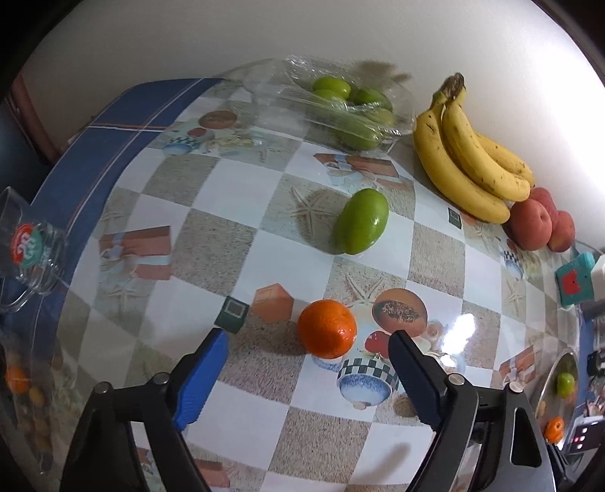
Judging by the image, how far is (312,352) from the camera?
141mm

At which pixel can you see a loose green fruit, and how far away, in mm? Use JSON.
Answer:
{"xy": [361, 221], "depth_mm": 166}

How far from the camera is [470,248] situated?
20.7 cm

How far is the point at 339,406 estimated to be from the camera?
0.493 ft

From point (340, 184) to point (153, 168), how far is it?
200mm

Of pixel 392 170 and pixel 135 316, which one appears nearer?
pixel 135 316

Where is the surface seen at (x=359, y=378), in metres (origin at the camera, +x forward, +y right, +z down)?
(0.159, 0.041, 0.085)

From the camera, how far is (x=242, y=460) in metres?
0.126

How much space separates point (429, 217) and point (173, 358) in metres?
0.267

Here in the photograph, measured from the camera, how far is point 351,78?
23.9 cm

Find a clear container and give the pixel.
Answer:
(27, 250)

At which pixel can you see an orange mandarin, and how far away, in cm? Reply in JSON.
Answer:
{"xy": [327, 328], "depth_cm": 13.6}

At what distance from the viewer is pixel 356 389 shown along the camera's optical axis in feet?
0.512

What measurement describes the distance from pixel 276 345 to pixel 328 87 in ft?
0.990

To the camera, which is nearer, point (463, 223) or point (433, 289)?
point (433, 289)

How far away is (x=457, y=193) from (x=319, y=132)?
0.571 ft

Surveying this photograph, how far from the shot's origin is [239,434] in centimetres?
13.4

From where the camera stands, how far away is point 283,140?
22.9 cm

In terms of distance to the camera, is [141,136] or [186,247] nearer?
[186,247]

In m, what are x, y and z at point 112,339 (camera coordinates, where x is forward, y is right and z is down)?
(0.142, -0.168, 0.064)
